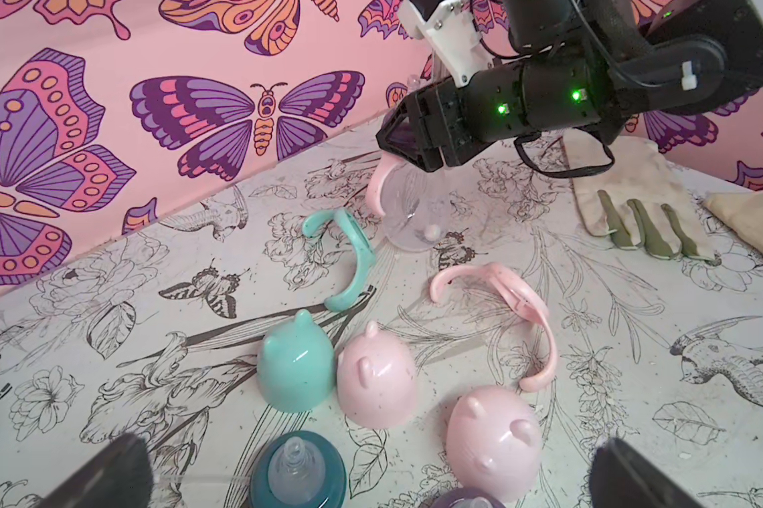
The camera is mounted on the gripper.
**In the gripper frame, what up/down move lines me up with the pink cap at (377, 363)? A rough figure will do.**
Down 0.17 meters.

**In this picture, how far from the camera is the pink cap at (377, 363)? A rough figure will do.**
About 0.35 meters.

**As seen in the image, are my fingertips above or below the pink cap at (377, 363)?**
Below.

